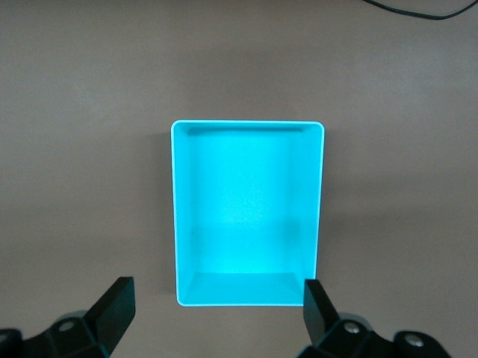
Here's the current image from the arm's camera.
In this image, the bin near [248, 216] sits on the gripper's right.
The range from the camera to the bin near [248, 216] is five hundred sixty-eight millimetres.
